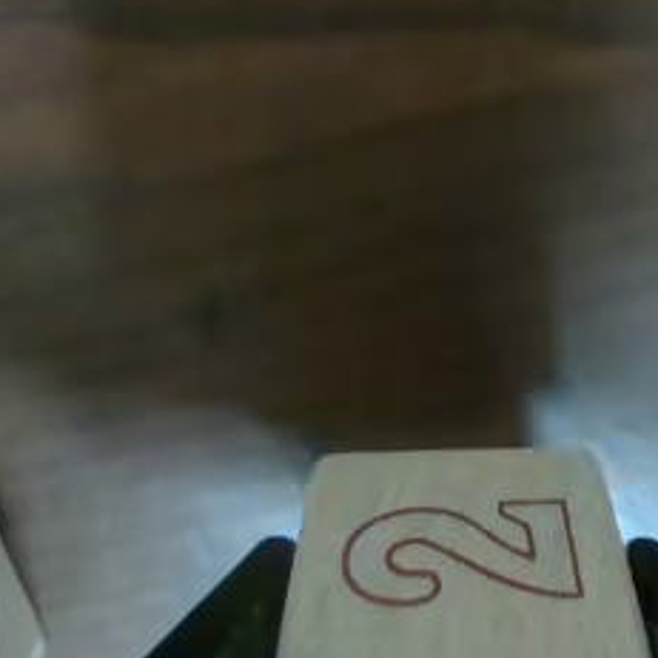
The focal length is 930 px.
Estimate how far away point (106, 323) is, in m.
0.110
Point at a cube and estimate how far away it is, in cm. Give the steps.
Position in the image: (462, 650)
Edge pixels: (286, 615), (639, 615)
Span in the image = 639 - 286 = 353 px
Real span ≈ 2.9 cm
Depth = focal length * real span / span in the image = 930 * 2.9 / 353 = 7.6 cm
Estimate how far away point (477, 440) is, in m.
0.117
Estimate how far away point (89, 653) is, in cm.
12.0
